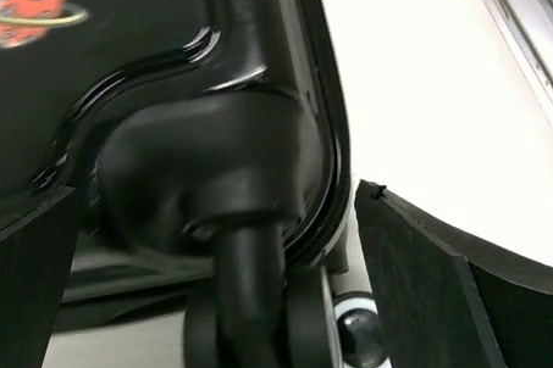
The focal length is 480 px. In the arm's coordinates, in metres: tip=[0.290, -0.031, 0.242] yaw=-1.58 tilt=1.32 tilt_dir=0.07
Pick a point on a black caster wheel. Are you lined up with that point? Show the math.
Black caster wheel: pixel (366, 357)
Where the gripper would land if lowered straight down: (220, 197)
Offset right in the picture ≈ 0.027 m
Offset up in the picture ≈ -0.047 m
Picture right, in the arm's axes = (cos(yaw), sin(yaw)) = (cos(-1.58), sin(-1.58)) = (-0.009, -1.000)
Picture up, in the arm's axes = (-sin(yaw), cos(yaw)) = (1.000, -0.009)
Move = offset right × picture right + offset up × picture up = 0.027 × (-0.009, -1.000) + (-0.047) × (1.000, -0.009) = (-0.047, -0.027) m
Target = tip + move = (0.290, -0.031) + (-0.047, -0.027) = (0.243, -0.058) m
Distance to move = √((-0.047)² + (-0.027)²) = 0.054 m
Lined up (within 0.02 m)? 0.054 ≥ 0.02, so no
